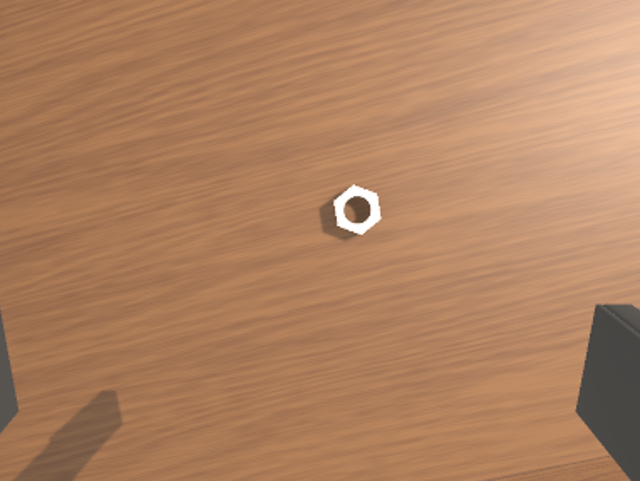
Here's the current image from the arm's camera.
(1) Guess how far the nut at [345, 198] is from the lens. In centimeters, please.
Solution: The camera's distance to the nut at [345, 198] comes out to 33.3cm.
(2) Estimate the distance that separates the nut at [345, 198] and the spot at [148, 381]. In centimeters, please.
Solution: The nut at [345, 198] and the spot at [148, 381] are 17.4cm apart.
(3) More than 50cm between the camera and the spot at [25, 215]? Return a boolean.
Solution: false
(4) What distance separates the spot at [123, 64] from the spot at [129, 460] in centimeters?
Solution: Taking depth into account, the spot at [123, 64] and the spot at [129, 460] are 25.4cm apart.
(5) Tell me if the spot at [129, 460] is beyond 49cm from the camera. Return a boolean.
Solution: false
